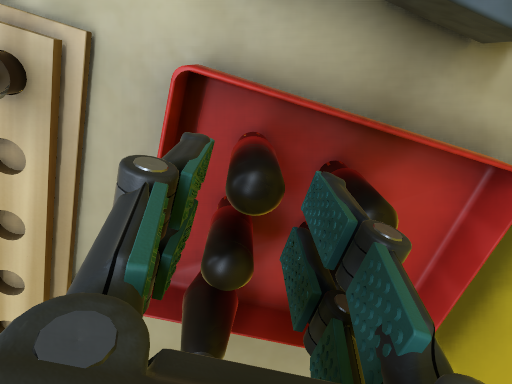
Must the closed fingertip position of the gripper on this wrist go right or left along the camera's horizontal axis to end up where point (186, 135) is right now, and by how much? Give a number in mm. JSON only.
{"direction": "left", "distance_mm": 25}

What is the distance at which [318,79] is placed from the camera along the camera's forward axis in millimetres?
227

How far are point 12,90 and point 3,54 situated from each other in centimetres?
2.2

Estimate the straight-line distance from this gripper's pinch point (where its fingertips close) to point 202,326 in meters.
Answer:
0.10

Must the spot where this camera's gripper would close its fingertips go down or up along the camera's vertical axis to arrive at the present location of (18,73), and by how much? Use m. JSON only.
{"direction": "up", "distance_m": 0.089}

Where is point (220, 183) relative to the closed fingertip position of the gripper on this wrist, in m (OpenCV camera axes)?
(-0.027, -0.019, 0.125)

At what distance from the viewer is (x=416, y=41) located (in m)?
0.22

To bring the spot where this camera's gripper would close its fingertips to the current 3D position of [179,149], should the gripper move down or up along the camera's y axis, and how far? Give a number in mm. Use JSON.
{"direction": "up", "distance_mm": 27}

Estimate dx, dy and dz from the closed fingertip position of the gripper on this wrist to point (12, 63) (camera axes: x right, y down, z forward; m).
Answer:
(-0.152, -0.094, 0.067)

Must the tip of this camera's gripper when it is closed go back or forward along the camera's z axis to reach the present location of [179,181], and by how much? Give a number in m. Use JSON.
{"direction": "back", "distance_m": 0.038}

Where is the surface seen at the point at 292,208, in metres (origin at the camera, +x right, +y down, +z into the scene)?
(0.031, 0.014, 0.264)

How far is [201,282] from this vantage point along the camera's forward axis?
0.733 ft

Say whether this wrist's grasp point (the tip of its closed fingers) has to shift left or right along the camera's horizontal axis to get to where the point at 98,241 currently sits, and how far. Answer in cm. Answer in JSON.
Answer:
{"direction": "left", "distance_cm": 2.8}

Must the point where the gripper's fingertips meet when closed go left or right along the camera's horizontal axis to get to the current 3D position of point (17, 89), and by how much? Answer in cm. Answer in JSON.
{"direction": "left", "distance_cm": 15.5}

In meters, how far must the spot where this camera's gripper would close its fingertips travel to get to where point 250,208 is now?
0.03

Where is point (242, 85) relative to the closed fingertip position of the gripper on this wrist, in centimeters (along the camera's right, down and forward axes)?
(-0.5, -7.6, 5.6)

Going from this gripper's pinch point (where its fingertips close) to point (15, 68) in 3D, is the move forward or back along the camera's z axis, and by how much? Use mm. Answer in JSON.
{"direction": "forward", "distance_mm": 68}

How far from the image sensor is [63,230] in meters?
0.26
